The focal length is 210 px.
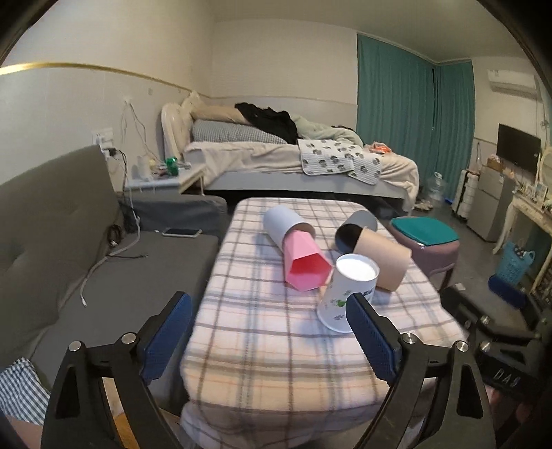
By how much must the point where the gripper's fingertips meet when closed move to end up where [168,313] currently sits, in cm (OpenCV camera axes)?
(-4.4, -0.1, -4.8)

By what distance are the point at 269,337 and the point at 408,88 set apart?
12.913ft

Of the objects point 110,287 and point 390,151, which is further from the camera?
point 390,151

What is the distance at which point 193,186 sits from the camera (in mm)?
1382

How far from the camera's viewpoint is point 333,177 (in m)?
1.517

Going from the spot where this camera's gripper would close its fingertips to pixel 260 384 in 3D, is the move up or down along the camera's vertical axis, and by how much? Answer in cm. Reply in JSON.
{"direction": "down", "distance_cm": 11.8}

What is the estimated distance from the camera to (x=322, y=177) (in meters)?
1.516

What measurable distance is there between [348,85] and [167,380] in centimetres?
347.1

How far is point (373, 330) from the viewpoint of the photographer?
76 millimetres

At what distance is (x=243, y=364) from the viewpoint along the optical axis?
0.203 m

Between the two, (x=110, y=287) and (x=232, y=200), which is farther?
(x=232, y=200)

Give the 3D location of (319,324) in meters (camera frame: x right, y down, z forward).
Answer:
(0.066, 0.113, 0.254)

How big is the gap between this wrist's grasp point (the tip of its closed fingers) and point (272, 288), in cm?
19.0

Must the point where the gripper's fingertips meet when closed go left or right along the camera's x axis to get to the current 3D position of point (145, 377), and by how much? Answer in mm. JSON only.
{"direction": "left", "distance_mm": 42}

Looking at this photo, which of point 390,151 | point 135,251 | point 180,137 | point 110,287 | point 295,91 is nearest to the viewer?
point 110,287

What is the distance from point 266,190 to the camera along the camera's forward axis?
1586 mm

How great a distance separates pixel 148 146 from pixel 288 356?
59.57 inches

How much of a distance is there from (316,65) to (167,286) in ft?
10.428

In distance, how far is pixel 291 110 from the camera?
2.528 meters

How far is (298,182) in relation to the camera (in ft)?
5.036

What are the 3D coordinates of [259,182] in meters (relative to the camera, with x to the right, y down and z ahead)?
(-0.061, -0.405, 1.538)

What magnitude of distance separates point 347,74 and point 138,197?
3112 millimetres

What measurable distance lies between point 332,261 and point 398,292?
134 mm

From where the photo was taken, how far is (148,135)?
3.874 feet

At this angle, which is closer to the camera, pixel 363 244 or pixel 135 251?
pixel 363 244

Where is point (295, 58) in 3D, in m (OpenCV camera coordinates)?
(0.378, -2.469, 2.165)

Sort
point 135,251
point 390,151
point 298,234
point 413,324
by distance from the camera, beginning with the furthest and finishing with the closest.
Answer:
point 390,151
point 135,251
point 298,234
point 413,324
